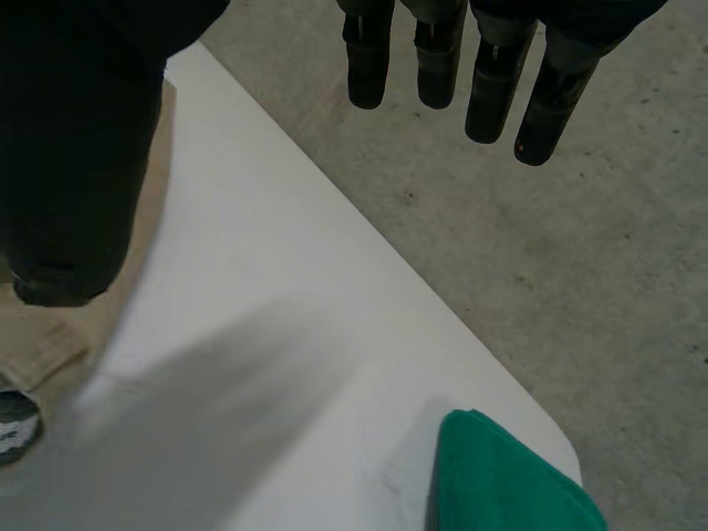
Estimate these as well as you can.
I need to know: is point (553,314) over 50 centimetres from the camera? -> Yes
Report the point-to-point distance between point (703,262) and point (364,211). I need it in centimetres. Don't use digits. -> Forty-six centimetres
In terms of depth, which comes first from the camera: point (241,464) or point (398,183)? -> Point (241,464)
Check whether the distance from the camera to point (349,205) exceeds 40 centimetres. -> Yes
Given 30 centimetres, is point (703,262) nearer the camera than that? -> No
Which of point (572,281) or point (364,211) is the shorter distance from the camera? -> Point (572,281)
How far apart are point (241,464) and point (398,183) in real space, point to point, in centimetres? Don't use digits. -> Fifty centimetres
